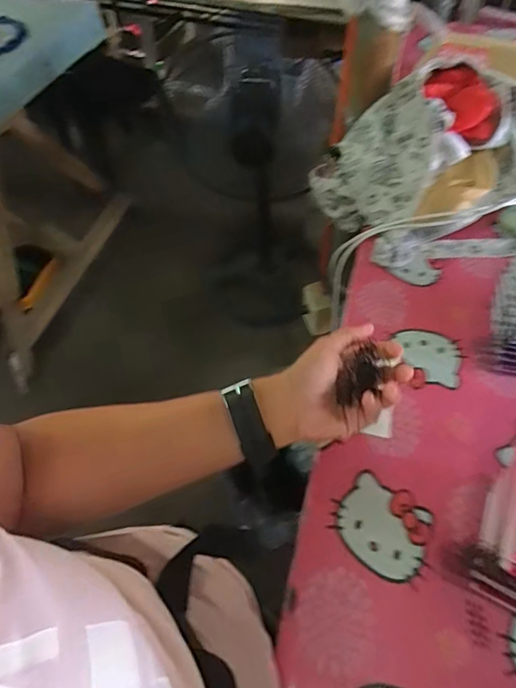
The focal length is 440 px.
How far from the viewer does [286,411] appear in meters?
0.37

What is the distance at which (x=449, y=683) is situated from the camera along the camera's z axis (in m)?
0.38

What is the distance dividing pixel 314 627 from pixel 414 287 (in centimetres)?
36.5

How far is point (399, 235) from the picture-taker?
0.55 metres

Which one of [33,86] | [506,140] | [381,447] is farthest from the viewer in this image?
[33,86]

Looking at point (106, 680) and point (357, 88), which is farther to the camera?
point (357, 88)

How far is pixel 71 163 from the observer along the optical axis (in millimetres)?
1324

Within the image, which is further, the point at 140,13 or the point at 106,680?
the point at 140,13

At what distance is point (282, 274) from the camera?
1562 millimetres

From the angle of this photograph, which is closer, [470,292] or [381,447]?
[381,447]

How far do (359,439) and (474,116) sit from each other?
16.87 inches

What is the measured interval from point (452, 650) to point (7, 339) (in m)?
1.33

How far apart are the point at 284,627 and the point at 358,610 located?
62 mm

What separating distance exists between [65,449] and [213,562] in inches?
5.87

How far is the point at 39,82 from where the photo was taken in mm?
926

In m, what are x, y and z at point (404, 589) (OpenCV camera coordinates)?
(0.126, 0.196, 0.405)

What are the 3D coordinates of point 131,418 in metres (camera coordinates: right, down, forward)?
(-0.096, 0.051, 0.367)

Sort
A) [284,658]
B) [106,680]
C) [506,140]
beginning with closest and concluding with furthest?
[106,680]
[284,658]
[506,140]

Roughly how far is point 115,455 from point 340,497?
214mm

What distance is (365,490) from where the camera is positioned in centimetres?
44.4

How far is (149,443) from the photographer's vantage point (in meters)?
0.35

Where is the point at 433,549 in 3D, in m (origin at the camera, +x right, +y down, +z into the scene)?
(0.156, 0.170, 0.415)

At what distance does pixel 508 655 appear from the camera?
380 millimetres
